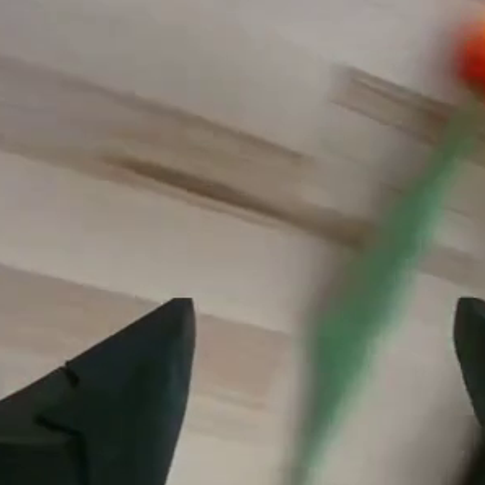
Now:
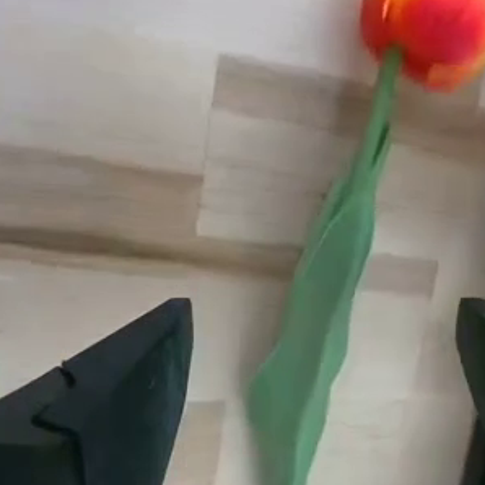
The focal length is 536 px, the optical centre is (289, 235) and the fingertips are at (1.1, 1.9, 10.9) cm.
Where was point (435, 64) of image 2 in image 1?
out of view
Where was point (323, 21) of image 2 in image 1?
[427, 53]
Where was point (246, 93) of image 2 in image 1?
[358, 96]
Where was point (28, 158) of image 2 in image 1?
[188, 121]
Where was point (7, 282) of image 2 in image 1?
[156, 209]
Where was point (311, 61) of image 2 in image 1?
[412, 82]
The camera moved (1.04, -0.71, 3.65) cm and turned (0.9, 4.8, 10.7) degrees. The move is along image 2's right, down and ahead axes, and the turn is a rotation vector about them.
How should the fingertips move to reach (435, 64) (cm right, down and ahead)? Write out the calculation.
In image 1: out of view, so can't triangulate
Depth ≈ 12.5 cm
Right of the camera = (x - centre x) × depth / focal length = (435 - 289) × 12.5 / 536 = 3.4 cm
Down from the camera = (y - centre y) × depth / focal length = (64 - 235) × 12.5 / 536 = -4.0 cm
Offset = (right, down, depth) - fingertips = (3.4, -4.0, 12.5) - (1.1, 1.9, 10.9) = (2.3, -5.9, 1.6) cm
Between the fingers? no
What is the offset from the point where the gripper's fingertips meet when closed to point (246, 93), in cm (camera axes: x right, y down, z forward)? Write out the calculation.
In image 1: (358, 96)
Lens distortion: small
Corrected for the turn = (358, 96) rotated by (-0.9, -4.8, -10.7) degrees = (287, 99)
Disparity in x = 287 - 246 = 41 px
Pixels from centre = 287 - 289 = -2 px
Depth = (focal length × move right - pixels from centre × move ahead) / disparity = (536 × 1.04 - (-2) × 3.65) / 41 = (557.44 - (-7.3)) / 41 = 564.74 / 41 = 13.8 cm
Right of the camera = (x - centre x) × depth / focal length = (246 - 289) × 13.8 / 536 = -1.1 cm
Down from the camera = (y - centre y) × depth / focal length = (93 - 235) × 13.8 / 536 = -3.7 cm
Offset = (right, down, depth) - fingertips = (-1.1, -3.7, 13.8) - (1.1, 1.9, 10.9) = (-2.2, -5.6, 2.9) cm
Between the fingers? no
